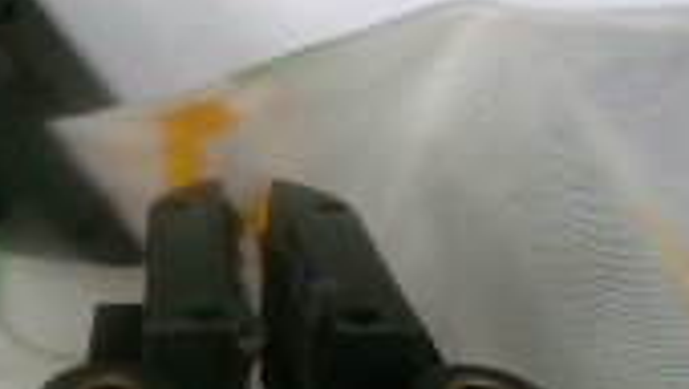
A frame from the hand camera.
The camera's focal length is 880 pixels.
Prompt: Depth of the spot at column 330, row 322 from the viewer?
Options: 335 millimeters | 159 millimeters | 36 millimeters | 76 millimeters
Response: 76 millimeters

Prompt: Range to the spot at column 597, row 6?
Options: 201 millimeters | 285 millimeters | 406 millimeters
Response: 285 millimeters

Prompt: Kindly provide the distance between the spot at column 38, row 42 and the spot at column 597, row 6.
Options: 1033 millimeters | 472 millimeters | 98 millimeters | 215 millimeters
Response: 215 millimeters

